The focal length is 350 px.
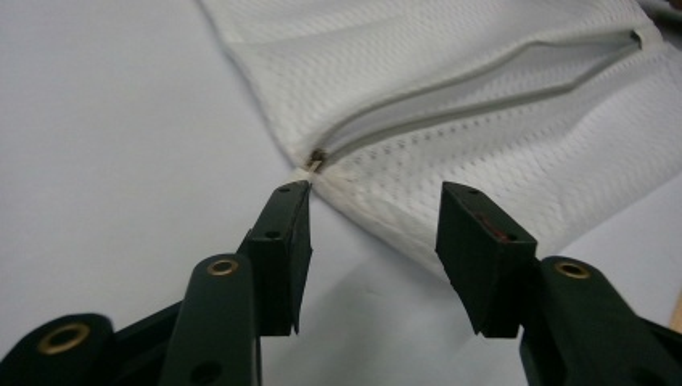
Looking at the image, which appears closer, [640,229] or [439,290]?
[439,290]

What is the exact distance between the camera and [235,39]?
0.211 metres

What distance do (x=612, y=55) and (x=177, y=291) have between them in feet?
1.003

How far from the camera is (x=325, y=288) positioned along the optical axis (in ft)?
0.408

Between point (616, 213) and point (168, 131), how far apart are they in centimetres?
21.7

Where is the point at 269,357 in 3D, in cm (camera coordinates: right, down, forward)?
(-2.3, 5.1, 10.9)

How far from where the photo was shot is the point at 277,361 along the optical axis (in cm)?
10.8

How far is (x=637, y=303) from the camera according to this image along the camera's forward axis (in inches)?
5.46

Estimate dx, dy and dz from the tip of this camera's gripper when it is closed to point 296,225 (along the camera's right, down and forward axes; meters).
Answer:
(-0.020, 0.000, -0.031)

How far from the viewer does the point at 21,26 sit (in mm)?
199

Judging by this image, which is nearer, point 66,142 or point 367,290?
point 367,290

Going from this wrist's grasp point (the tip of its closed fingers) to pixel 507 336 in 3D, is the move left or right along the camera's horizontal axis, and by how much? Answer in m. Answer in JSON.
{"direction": "right", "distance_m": 0.026}

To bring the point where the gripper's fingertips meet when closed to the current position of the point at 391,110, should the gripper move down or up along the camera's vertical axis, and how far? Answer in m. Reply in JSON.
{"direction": "up", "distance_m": 0.050}

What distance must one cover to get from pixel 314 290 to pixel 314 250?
0.052 feet

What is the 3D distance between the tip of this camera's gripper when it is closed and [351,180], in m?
0.030

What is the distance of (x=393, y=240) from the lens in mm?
126

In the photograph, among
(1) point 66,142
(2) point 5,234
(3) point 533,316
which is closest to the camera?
(3) point 533,316

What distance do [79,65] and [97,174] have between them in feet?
0.269

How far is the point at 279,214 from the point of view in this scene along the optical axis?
0.083 meters

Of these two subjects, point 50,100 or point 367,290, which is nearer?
point 367,290

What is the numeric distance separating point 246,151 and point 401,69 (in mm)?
106

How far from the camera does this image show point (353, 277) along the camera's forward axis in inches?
5.03

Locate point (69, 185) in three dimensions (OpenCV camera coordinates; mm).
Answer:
(-109, -3, 139)

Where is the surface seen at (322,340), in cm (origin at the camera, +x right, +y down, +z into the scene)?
(-0.6, 4.8, 11.4)

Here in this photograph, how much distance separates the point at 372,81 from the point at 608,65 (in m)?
0.167

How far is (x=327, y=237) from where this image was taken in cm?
13.7

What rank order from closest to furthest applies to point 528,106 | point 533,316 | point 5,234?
point 533,316 < point 5,234 < point 528,106
